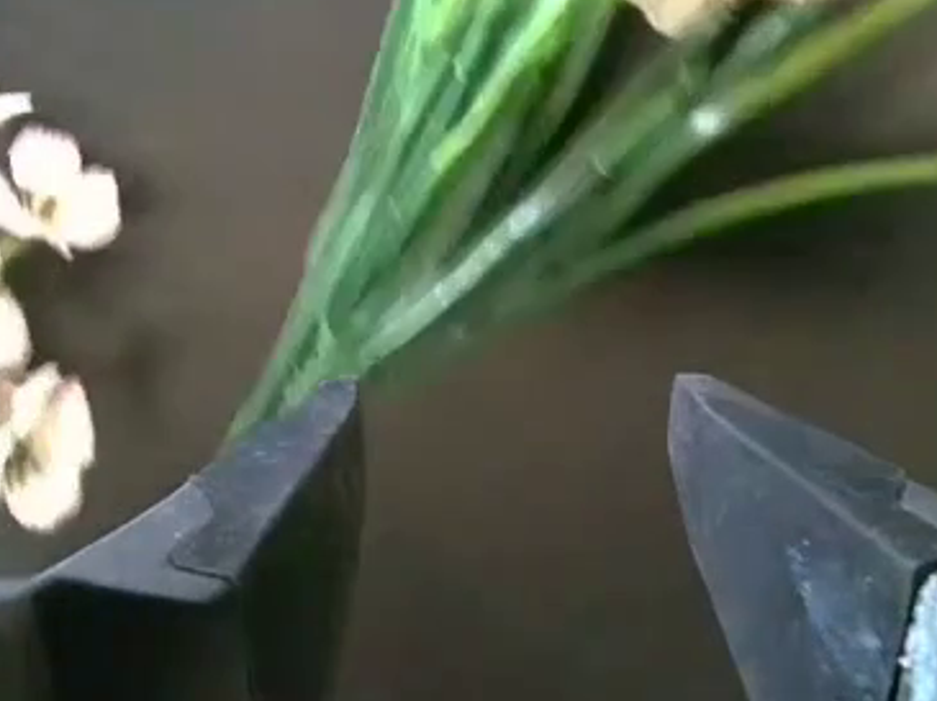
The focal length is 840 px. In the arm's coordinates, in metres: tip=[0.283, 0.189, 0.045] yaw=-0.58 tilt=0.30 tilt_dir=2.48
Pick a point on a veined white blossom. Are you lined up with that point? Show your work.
Veined white blossom: at (39, 458)
Going straight down, the gripper lands at: (594, 287)
Offset right in the picture ≈ -0.112 m
Offset up in the picture ≈ -0.044 m
Picture right, in the arm's axes = (cos(yaw), sin(yaw)) = (cos(-0.58), sin(-0.58)) = (0.836, -0.548)
Picture up, in the arm's axes = (-sin(yaw), cos(yaw)) = (0.548, 0.836)
Move = offset right × picture right + offset up × picture up = -0.112 × (0.836, -0.548) + (-0.044) × (0.548, 0.836) = (-0.118, 0.025) m
Target = tip + move = (0.283, 0.189) + (-0.118, 0.025) = (0.165, 0.214) m
Distance to move = √((-0.118)² + 0.025²) = 0.121 m
Lined up (within 0.02 m)? 0.121 ≥ 0.02, so no
